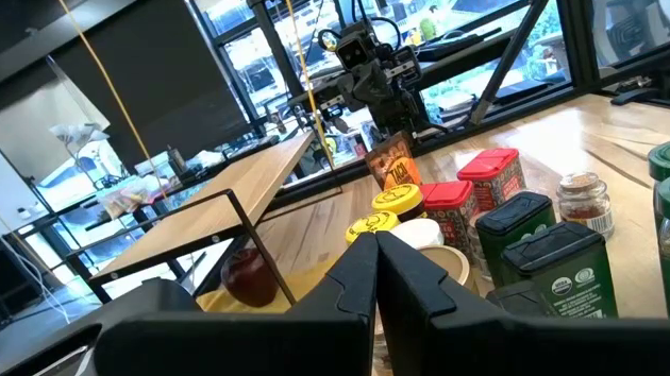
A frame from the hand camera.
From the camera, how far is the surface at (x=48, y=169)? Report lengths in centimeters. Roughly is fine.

227 cm

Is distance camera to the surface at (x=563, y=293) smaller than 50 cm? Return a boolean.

true

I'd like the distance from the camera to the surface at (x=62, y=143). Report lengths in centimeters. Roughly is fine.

218 cm

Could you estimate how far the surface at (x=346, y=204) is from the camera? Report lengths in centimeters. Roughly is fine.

66 cm

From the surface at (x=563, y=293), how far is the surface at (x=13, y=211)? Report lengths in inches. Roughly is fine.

174 in

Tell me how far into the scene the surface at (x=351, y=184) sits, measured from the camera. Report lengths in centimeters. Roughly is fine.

76 cm

